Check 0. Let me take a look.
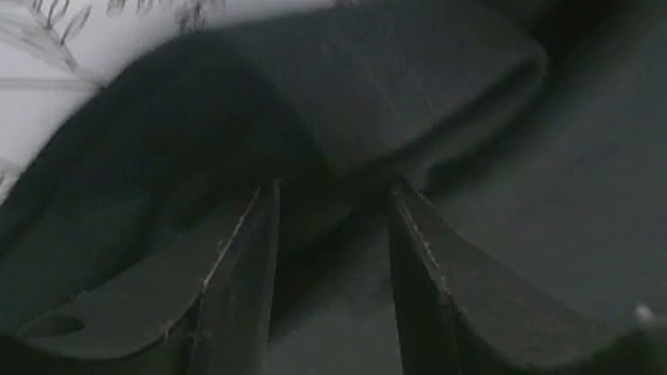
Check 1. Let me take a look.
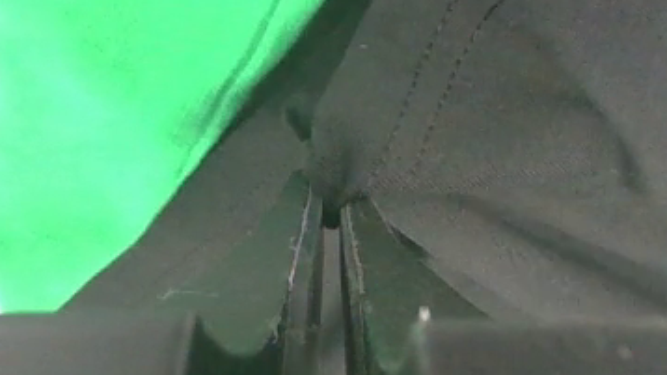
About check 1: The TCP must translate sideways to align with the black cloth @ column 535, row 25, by 41 millimetres to the right.
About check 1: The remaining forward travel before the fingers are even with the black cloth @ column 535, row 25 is 23 millimetres.
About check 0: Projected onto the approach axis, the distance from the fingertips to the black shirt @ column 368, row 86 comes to 12 millimetres.
